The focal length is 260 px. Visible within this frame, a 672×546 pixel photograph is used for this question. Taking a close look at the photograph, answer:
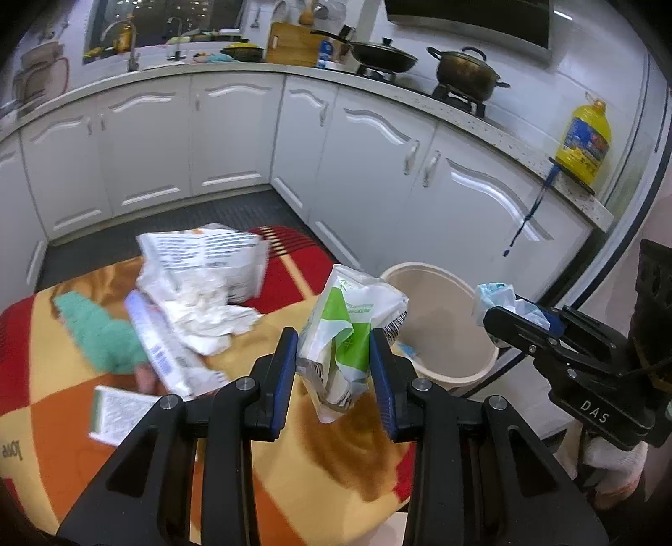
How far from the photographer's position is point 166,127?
85.3cm

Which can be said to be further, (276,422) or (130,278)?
(130,278)

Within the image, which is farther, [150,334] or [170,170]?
[170,170]

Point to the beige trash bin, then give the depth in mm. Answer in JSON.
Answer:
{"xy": [445, 361], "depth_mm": 555}

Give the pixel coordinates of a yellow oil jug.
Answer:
[582, 139]

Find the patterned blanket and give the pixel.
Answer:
(63, 403)

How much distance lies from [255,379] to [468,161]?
0.63 m

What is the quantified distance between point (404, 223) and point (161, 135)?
111.9 centimetres

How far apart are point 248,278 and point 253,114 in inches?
46.68

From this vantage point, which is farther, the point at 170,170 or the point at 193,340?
the point at 170,170

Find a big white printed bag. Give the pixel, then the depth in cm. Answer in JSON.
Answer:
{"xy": [202, 261], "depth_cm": 22.0}

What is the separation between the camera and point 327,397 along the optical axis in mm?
109

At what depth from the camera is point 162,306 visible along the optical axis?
0.663 ft

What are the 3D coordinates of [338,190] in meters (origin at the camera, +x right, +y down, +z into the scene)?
(0.024, -0.318, 0.942)

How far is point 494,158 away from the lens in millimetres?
448

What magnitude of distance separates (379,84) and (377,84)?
0.43 inches

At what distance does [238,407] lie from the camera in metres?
0.07

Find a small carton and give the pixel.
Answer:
(122, 414)

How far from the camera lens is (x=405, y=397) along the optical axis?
0.07m

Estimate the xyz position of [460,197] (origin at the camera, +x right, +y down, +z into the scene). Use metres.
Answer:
(0.314, -0.189, 0.556)

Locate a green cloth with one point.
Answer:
[105, 336]

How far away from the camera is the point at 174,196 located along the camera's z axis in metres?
1.13

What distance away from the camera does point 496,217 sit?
0.49 meters
